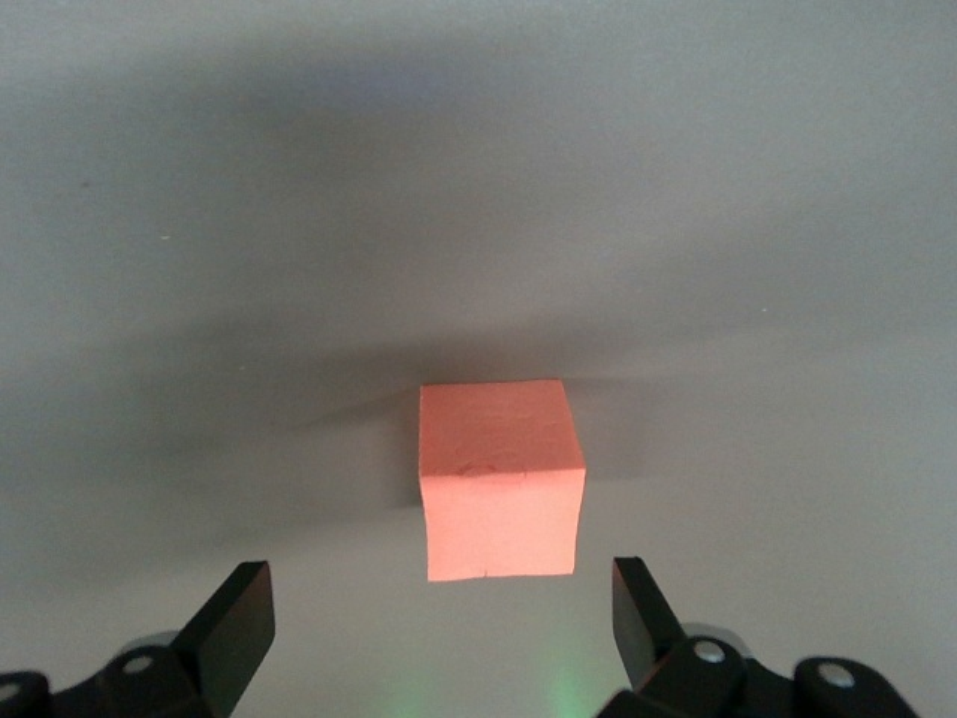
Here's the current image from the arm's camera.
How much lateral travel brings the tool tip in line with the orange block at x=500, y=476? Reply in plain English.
The lateral shift required before the jaws line up with the orange block at x=500, y=476 is 1.8 cm to the right.
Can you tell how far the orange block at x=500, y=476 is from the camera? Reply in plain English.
The orange block at x=500, y=476 is at a depth of 21.3 cm.
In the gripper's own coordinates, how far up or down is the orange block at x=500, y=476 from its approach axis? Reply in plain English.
In the gripper frame, the vertical correction needed to align with the orange block at x=500, y=476 is 1.2 cm up.
